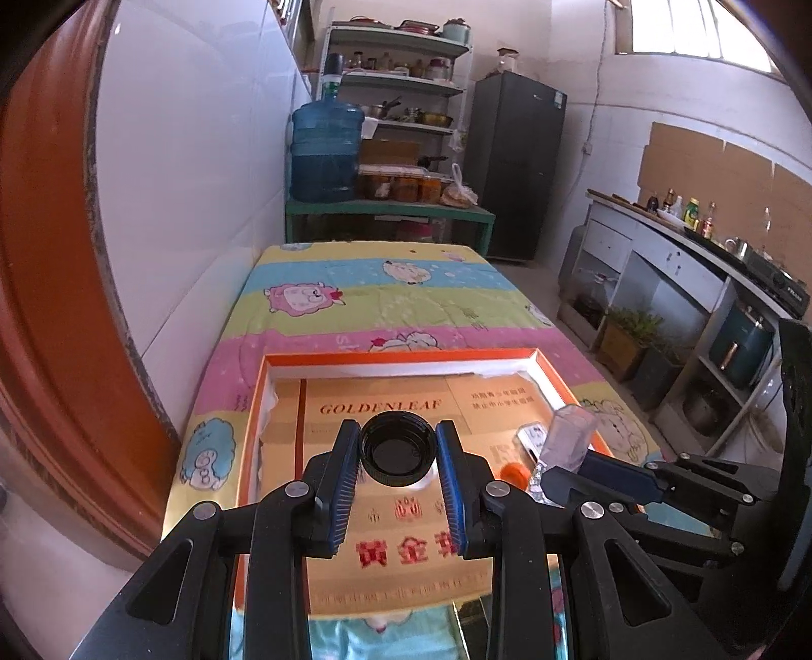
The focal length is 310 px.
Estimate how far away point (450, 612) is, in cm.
14.6
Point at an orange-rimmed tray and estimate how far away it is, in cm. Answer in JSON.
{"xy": [406, 357], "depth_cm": 31.5}
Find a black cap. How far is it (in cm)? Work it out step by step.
Location: (397, 447)
Edge pixels: (398, 410), (398, 487)
Apparent span = 487 - 410 = 77 px
Physical span ≈ 3.1 cm
Depth = focal length · physical span / apparent span = 310 · 3.1 / 77 = 12.5 cm
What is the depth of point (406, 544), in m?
0.185
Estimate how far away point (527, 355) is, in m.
0.345
